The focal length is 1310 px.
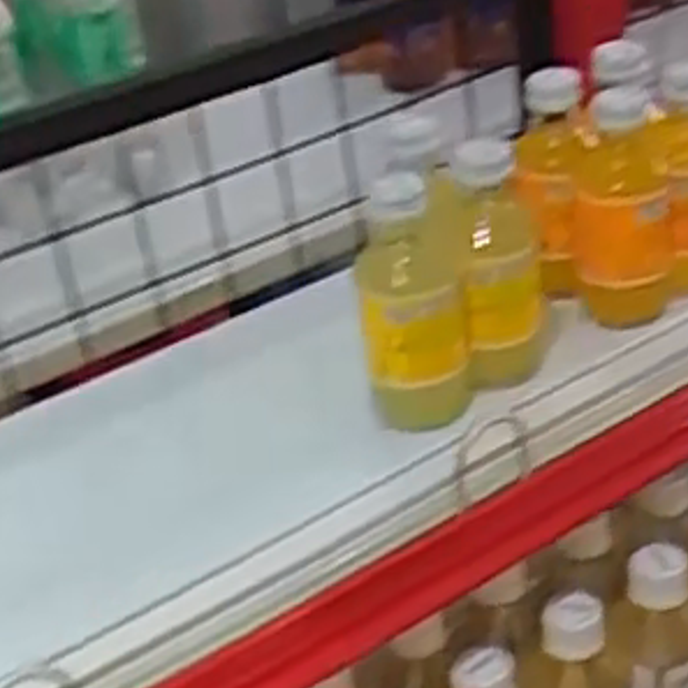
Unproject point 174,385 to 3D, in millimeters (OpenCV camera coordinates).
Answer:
(-96, 24, 753)

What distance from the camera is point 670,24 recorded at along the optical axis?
3.126ft

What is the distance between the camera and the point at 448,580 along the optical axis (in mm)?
604

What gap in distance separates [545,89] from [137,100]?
0.220m

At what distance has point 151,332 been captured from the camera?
837 millimetres

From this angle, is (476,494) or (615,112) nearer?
(476,494)

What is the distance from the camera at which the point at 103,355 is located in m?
0.819

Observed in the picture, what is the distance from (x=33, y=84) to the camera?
0.866 metres

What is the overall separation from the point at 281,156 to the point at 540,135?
17.1 cm

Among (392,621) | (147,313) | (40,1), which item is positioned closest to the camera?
(392,621)

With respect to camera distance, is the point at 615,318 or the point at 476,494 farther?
the point at 615,318

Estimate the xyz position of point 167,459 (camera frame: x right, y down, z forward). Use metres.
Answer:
(-0.103, 0.069, 0.775)

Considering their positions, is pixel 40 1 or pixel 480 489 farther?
pixel 40 1

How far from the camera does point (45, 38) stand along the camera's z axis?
87.5 centimetres

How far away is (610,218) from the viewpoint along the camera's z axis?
2.297ft

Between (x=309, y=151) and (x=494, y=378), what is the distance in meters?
0.217

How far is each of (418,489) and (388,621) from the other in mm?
62

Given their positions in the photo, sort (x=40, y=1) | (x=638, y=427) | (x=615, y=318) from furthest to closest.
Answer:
(x=40, y=1)
(x=615, y=318)
(x=638, y=427)

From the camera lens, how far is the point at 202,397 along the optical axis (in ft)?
2.507

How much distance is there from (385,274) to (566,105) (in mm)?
155

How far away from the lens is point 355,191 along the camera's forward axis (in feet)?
2.895

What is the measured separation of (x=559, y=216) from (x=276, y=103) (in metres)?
0.184

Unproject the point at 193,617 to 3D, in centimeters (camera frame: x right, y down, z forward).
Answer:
(-6.2, 11.2, 53.2)
